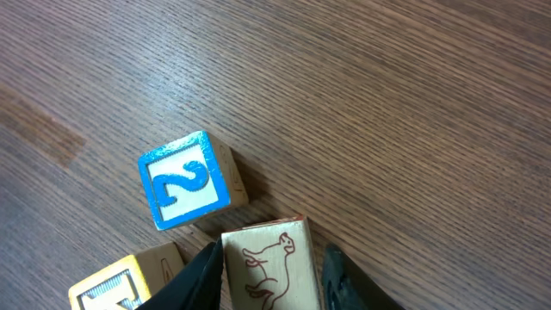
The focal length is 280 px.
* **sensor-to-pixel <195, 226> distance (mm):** 127
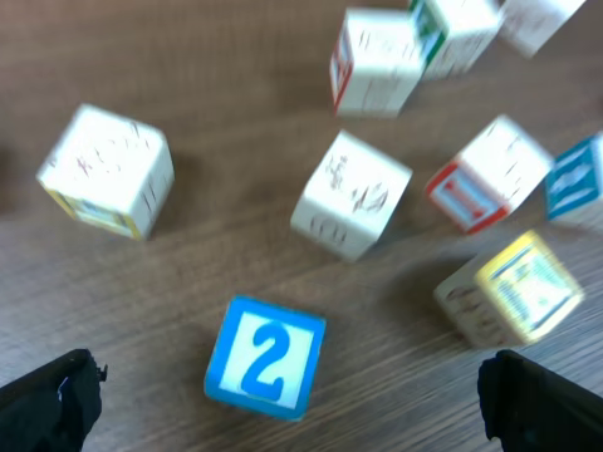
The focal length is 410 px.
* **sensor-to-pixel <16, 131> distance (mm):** 159
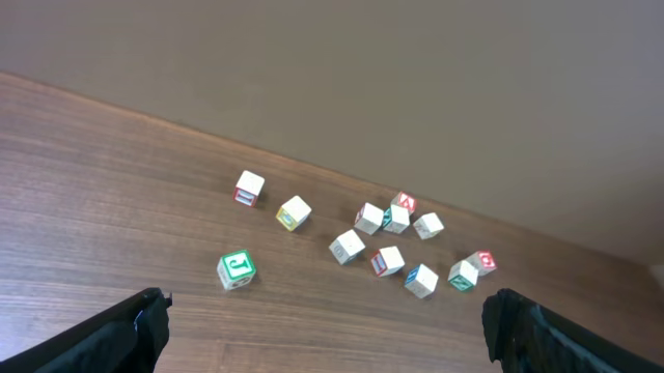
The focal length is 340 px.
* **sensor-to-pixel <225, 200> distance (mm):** 439
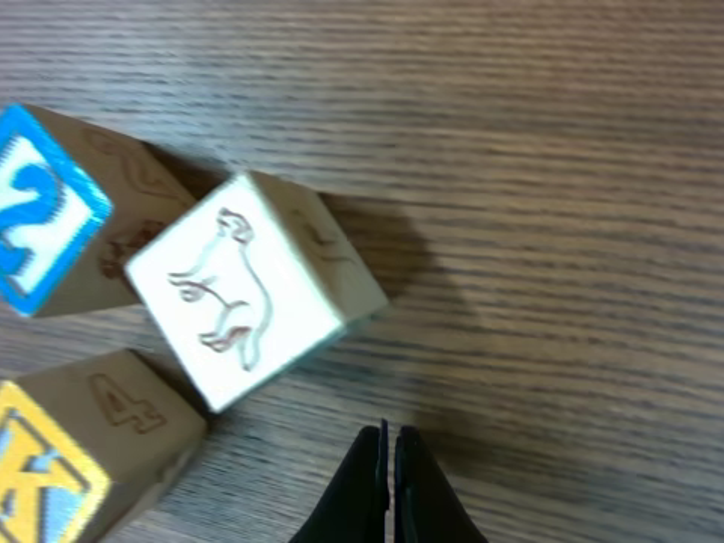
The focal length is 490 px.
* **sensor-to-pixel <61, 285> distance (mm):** 91
